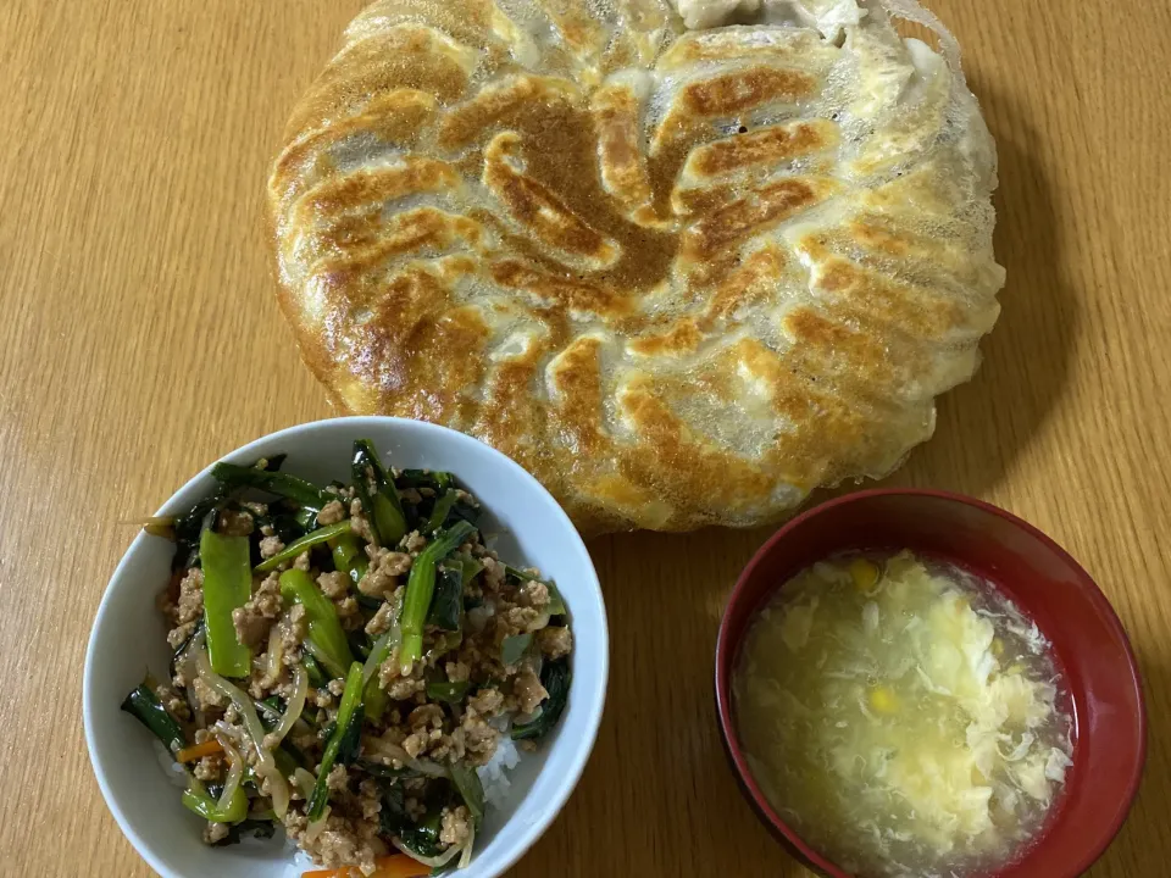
Q: For this photo, is pixel (1047, 473) or the sliced onion at (251, 728) closer to the camera?
A: sliced onion at (251, 728)
Q: For this photo, is pixel (499, 672) or pixel (1106, 154) closer to the camera?
A: pixel (499, 672)
Q: What's the distance between pixel (1047, 473) and the sliced onion at (251, 728) in inches? Digits only.
A: 10.8
Q: please estimate depth for pixel (575, 146)
(Unit: inches) Digits only.
A: 17.8
